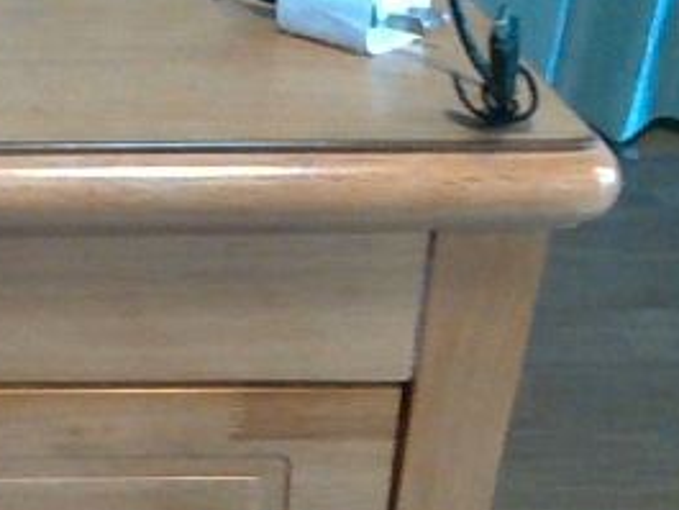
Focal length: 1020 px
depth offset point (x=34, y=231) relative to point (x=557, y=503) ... -0.606 m.
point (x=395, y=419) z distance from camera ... 0.374 m.
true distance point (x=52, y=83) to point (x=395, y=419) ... 0.171 m.
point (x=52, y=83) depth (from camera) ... 0.348 m.
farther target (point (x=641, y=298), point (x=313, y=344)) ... Point (x=641, y=298).
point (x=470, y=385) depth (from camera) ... 0.366 m.
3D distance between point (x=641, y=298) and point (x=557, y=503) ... 0.394 m.
